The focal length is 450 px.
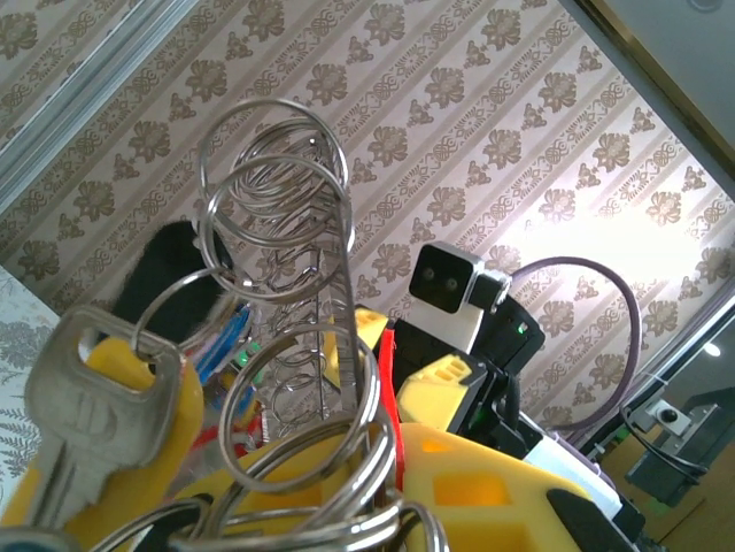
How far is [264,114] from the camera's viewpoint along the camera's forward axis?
0.73 m

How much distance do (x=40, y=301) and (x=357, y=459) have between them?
2.617ft

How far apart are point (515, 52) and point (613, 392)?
0.61 m

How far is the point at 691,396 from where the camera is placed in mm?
791

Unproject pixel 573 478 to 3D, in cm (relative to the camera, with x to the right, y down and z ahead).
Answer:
(21.5, 21.5, 47.1)

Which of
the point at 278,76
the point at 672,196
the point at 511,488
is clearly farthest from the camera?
the point at 672,196

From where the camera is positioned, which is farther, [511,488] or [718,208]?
[718,208]

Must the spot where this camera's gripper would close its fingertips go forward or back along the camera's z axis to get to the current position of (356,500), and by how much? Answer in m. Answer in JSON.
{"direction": "back", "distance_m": 0.031}

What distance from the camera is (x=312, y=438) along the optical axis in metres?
0.08

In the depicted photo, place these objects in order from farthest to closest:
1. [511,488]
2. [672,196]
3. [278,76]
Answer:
[672,196] → [278,76] → [511,488]

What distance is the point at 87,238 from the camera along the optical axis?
736mm

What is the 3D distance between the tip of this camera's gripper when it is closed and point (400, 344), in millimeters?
226

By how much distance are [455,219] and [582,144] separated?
0.836ft

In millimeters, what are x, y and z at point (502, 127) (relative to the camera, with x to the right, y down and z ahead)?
(223, -254, 758)

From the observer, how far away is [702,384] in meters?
0.79

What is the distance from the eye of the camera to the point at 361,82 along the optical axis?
738 mm

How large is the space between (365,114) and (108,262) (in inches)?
19.49

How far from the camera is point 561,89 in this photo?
2.477 ft

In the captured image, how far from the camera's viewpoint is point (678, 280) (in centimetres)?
79.0

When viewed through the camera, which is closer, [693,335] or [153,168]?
[153,168]

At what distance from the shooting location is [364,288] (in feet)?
2.53

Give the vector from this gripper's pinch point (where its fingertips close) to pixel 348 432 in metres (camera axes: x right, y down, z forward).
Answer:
(-0.006, -0.006, -0.012)

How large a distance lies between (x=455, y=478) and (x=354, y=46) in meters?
0.78

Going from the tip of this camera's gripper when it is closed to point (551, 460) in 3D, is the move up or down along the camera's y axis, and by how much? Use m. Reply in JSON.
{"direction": "down", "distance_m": 0.151}

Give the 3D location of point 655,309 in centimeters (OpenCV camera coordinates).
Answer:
(50.9, 5.9, 79.5)

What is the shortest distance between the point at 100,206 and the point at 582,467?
79.3 centimetres

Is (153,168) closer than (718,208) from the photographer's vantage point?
Yes
